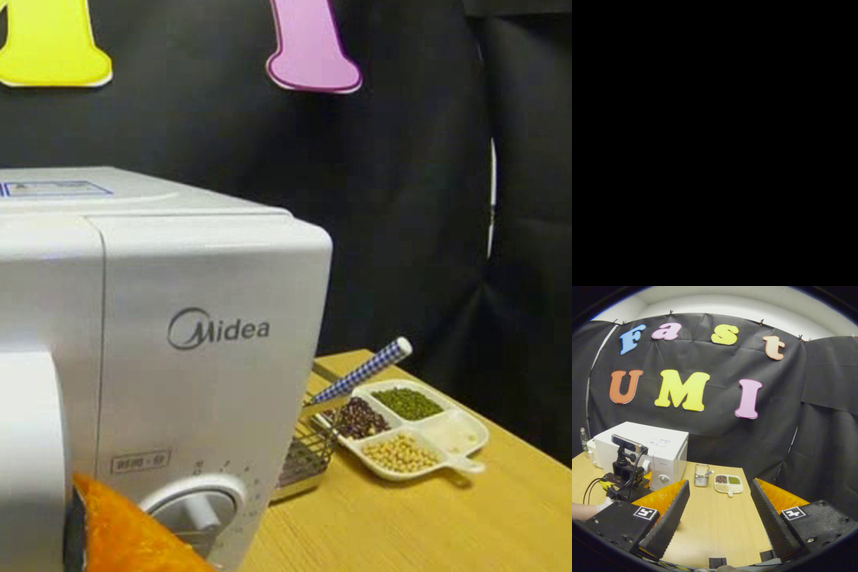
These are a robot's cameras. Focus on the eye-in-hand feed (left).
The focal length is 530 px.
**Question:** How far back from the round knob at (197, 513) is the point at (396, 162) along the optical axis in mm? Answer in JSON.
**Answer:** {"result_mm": 674}

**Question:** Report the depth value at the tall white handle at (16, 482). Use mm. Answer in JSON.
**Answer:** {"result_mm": 87}

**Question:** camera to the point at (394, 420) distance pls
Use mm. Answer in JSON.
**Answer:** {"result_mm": 451}

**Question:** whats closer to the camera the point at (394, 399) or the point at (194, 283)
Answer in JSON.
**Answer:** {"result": "point at (194, 283)"}

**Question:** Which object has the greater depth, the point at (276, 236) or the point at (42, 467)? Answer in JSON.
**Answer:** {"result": "point at (276, 236)"}

